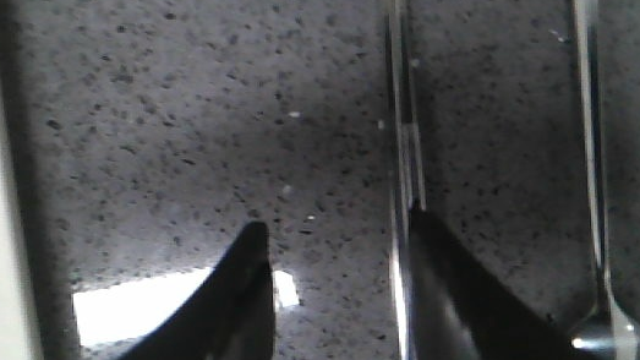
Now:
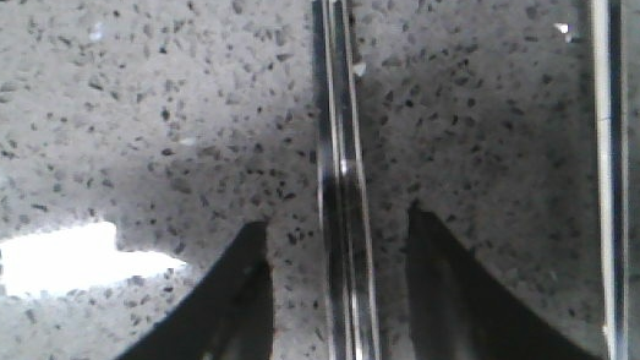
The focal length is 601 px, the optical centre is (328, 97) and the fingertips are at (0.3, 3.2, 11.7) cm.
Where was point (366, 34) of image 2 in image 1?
[419, 38]
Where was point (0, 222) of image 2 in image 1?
[160, 172]
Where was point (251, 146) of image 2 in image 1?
[337, 117]
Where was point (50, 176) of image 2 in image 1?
[197, 140]
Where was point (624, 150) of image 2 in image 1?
[601, 117]
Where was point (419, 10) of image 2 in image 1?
[456, 22]
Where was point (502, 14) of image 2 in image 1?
[514, 24]
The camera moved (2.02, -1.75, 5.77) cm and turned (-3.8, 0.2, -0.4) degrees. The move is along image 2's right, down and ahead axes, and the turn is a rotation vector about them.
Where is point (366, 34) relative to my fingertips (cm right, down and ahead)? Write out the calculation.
In image 1: (419, 38)
Lens distortion: small
With the camera's turn undone = (419, 38) rotated by (3.8, -0.2, 0.4) degrees = (418, -2)
Disparity in x = 418 - 366 = 52 px
Pixels from centre = 418 - 328 = 90 px
Depth = (focal length * move right - pixels from centre * move ahead) / disparity = (601 * 2.02 - 90 * 5.77) / 52 = (1214.02 - 519.3) / 52 = 694.72 / 52 = 13.4 cm
Right of the camera = (x - centre x) * depth / focal length = (366 - 328) * 13.4 / 601 = 0.8 cm
Down from the camera = (y - centre y) * depth / focal length = (34 - 97) * 13.4 / 601 = -1.4 cm
From the fingertips = (right, down, depth) - fingertips = (0.8, -1.4, 13.4) - (0.3, 3.2, 11.7) = (0.5, -4.6, 1.7) cm
Between the fingers? no
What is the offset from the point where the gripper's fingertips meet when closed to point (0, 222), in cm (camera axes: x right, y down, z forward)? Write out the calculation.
In image 1: (160, 172)
Lens distortion: small
With the camera's turn undone = (160, 172) rotated by (3.8, -0.2, 0.4) degrees = (158, 131)
Disparity in x = 158 - 0 = 158 px
Pixels from centre = 158 - 328 = -170 px
Depth = (focal length * move right - pixels from centre * move ahead) / disparity = (601 * 2.02 - (-170) * 5.77) / 158 = (1214.02 - (-980.9)) / 158 = 2194.92 / 158 = 13.9 cm
Right of the camera = (x - centre x) * depth / focal length = (0 - 328) * 13.9 / 601 = -7.6 cm
Down from the camera = (y - centre y) * depth / focal length = (222 - 97) * 13.9 / 601 = 2.9 cm
From the fingertips = (right, down, depth) - fingertips = (-7.6, 2.9, 13.9) - (0.3, 3.2, 11.7) = (-7.9, -0.3, 2.2) cm
Between the fingers? no
